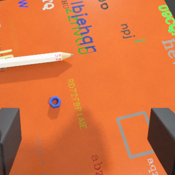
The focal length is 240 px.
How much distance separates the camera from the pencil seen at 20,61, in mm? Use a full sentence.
The camera sees the pencil seen at 20,61 at a depth of 232 mm.
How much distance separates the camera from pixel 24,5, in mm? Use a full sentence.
The camera sees pixel 24,5 at a depth of 272 mm.
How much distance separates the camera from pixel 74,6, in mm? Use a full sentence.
The camera sees pixel 74,6 at a depth of 276 mm.
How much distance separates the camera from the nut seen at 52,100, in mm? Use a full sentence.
The camera sees the nut seen at 52,100 at a depth of 226 mm.
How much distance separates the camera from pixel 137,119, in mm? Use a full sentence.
The camera sees pixel 137,119 at a depth of 227 mm.
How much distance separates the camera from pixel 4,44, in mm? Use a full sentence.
The camera sees pixel 4,44 at a depth of 249 mm.
